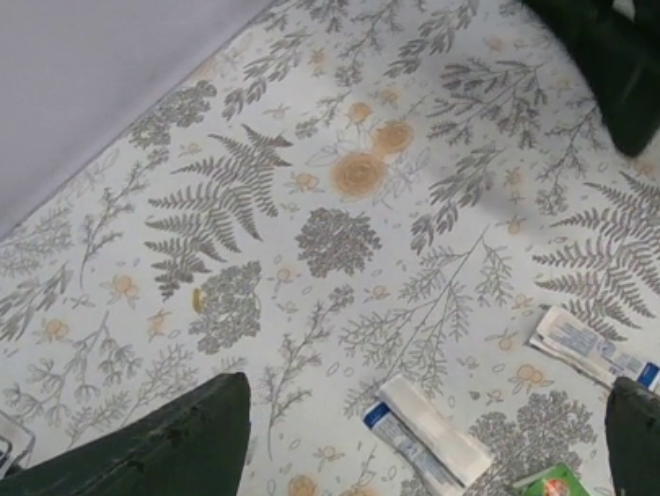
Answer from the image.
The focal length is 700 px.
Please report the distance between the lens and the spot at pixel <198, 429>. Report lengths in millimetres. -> 119 mm
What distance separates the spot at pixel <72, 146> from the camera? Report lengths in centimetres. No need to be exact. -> 60 cm
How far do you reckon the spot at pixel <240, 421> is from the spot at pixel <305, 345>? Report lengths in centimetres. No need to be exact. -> 35 cm
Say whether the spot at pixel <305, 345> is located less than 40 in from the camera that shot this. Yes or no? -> Yes
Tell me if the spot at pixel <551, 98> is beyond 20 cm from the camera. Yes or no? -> Yes
